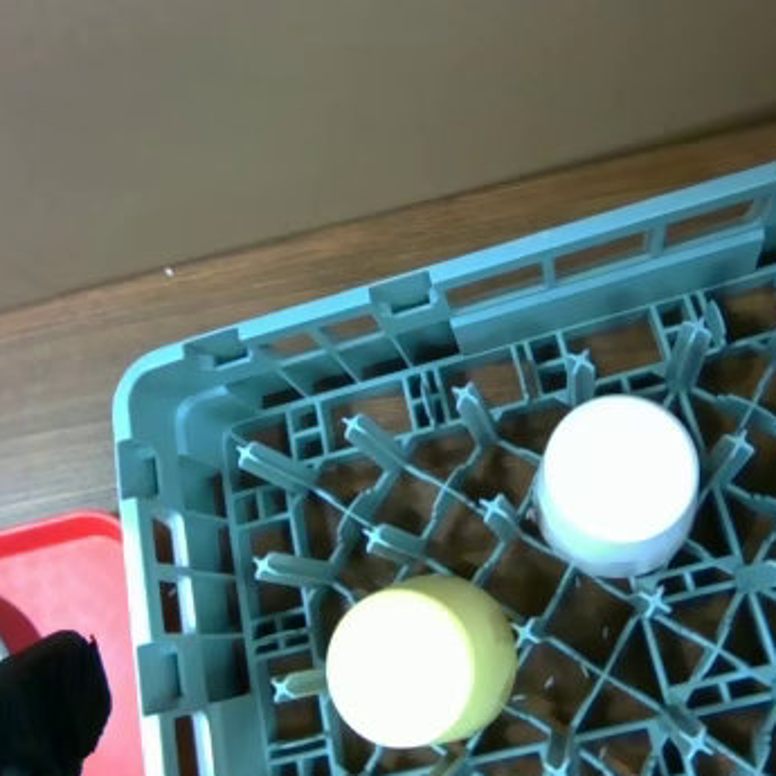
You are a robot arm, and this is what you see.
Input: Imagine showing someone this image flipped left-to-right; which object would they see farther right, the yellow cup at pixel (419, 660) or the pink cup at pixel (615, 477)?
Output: the yellow cup
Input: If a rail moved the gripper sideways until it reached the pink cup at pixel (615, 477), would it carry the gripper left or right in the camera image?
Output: right
